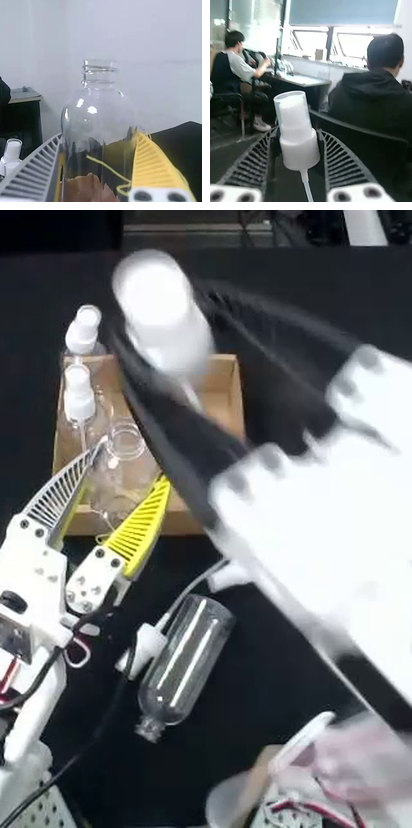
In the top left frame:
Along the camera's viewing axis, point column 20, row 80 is 168.4 centimetres out.
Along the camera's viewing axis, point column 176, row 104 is 75.9 centimetres out.
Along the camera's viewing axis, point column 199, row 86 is 68.0 centimetres out.
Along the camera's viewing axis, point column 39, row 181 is 8.7 centimetres out.
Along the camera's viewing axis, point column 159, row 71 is 79.9 centimetres out.
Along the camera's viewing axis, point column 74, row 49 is 129.9 centimetres out.
